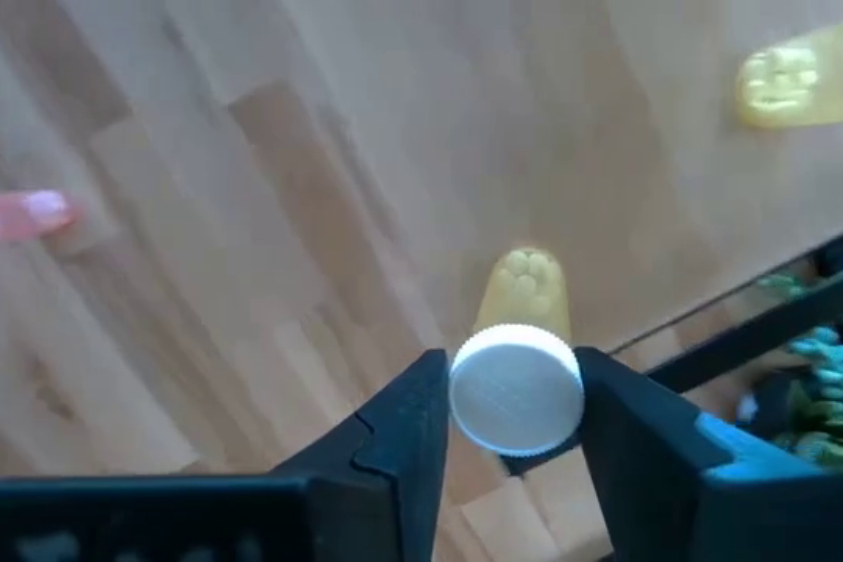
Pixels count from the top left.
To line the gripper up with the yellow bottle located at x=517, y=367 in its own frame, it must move 0.3 inches up.
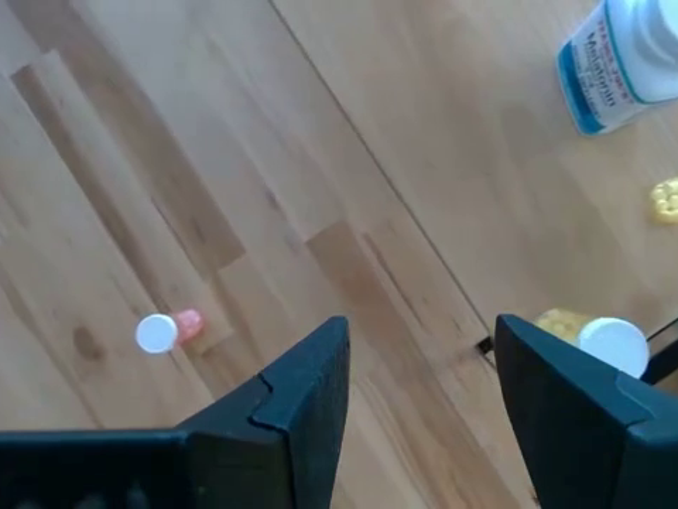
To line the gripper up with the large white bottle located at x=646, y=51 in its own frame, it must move 2.7 inches up.
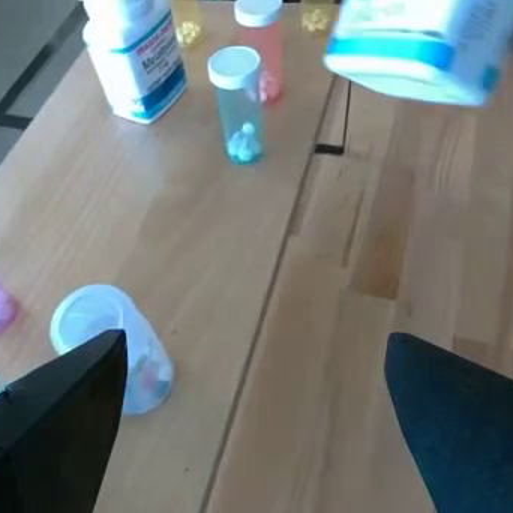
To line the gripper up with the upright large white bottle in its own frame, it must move 3.1 inches up.
